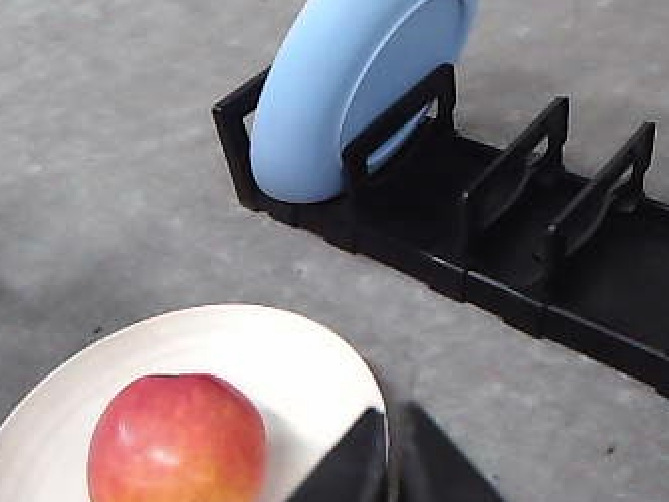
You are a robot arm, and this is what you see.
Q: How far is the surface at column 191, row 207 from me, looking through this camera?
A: approx. 62.0 cm
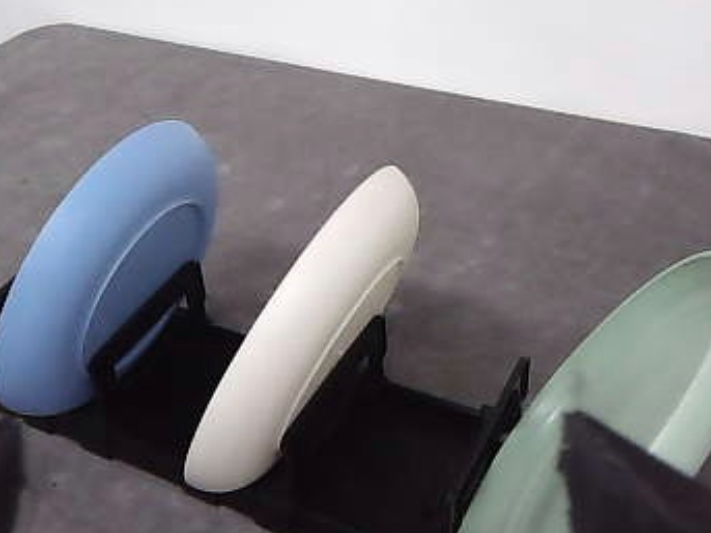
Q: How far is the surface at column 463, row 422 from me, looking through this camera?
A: approx. 56.7 cm
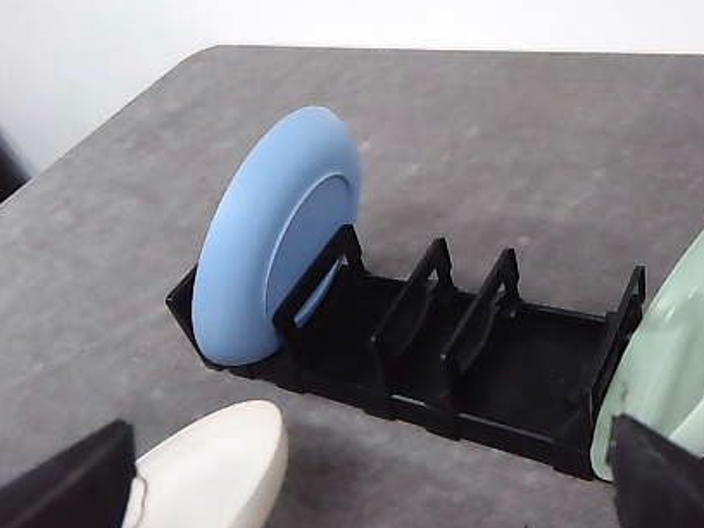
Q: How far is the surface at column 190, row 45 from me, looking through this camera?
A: approx. 116.9 cm
